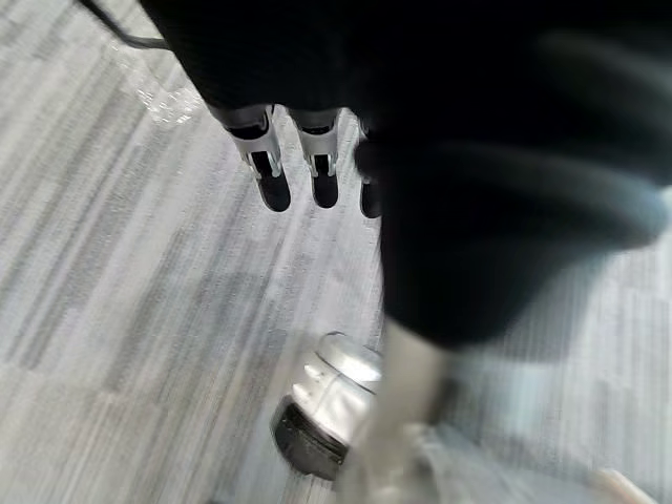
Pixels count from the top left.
What's the camera depth reading for the spot at pixel x=167, y=276? Use mm. ~510 millimetres
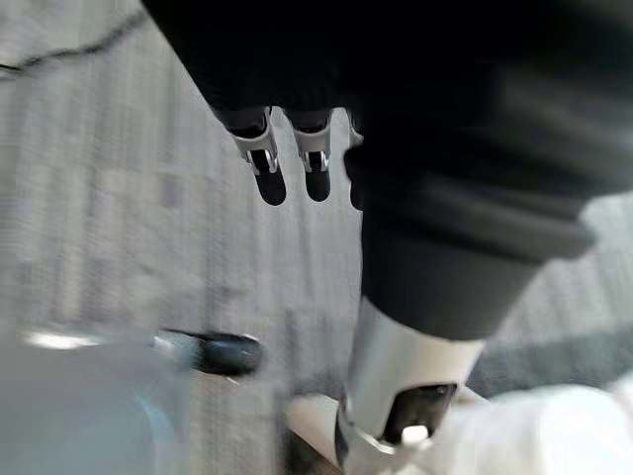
What's the camera depth reading for the spot at pixel x=531, y=68? Use mm. ~40 millimetres
